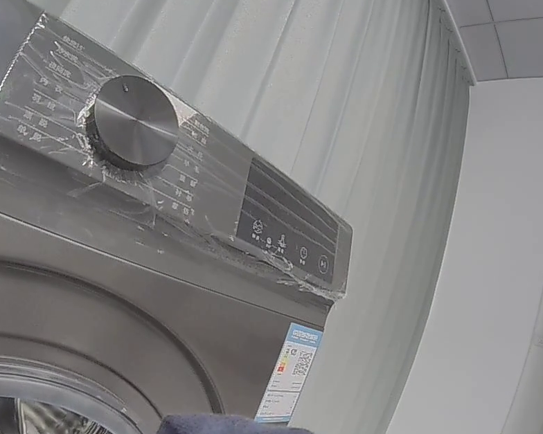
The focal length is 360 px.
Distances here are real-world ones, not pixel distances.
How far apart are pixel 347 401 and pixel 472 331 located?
107.4 centimetres

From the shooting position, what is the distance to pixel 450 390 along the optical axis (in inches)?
82.33

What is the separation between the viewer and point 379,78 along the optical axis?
1.573 meters

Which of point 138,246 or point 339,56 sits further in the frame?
point 339,56

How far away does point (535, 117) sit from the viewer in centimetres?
247.9

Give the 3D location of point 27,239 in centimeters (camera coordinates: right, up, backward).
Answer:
(-13.9, -1.2, -17.7)

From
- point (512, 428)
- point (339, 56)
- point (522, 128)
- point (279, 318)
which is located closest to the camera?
point (279, 318)

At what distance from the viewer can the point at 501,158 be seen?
2.521 m

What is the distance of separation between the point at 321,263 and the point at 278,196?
9.3 cm

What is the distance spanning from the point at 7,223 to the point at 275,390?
0.298m

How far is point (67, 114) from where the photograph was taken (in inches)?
7.26

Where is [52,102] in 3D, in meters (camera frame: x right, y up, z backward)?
(-0.123, 0.068, -0.178)

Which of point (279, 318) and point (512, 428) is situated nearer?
point (279, 318)

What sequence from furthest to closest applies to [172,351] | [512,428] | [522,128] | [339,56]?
[522,128] → [512,428] → [339,56] → [172,351]

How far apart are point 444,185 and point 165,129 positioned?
2482 mm

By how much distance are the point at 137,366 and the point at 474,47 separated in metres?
3.235

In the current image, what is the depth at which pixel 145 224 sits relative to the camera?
230 millimetres

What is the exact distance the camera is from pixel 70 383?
0.670 feet

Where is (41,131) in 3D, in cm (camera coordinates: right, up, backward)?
(-12.5, 5.0, -17.2)

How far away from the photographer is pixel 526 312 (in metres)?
2.058

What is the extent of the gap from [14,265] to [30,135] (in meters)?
0.077

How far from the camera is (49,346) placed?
0.200 m

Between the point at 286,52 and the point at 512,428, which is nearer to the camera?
the point at 286,52
